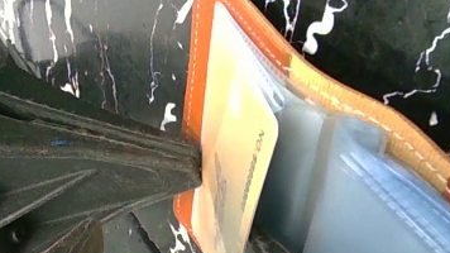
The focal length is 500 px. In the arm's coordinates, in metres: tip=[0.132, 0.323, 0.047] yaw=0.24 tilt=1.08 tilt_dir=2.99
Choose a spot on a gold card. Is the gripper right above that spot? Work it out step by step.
Gold card: at (233, 189)
Going straight down, the gripper lands at: (211, 216)
Offset right in the picture: about 0.013 m
Offset up in the picture: about 0.018 m
Picture right, in the arm's axes = (cos(yaw), sin(yaw)) = (cos(0.24), sin(0.24)) = (0.971, 0.238)
Picture up, in the arm's axes = (-sin(yaw), cos(yaw)) = (-0.238, 0.971)
Move = offset right * picture right + offset up * picture up = 0.013 * (0.971, 0.238) + 0.018 * (-0.238, 0.971) = (0.008, 0.021) m
Target = tip + move = (0.132, 0.323) + (0.008, 0.021) = (0.140, 0.344) m
Length of the move = sqrt(0.008^2 + 0.021^2) = 0.022 m
Lined up (within 0.02 m)? 0.022 >= 0.02, so no
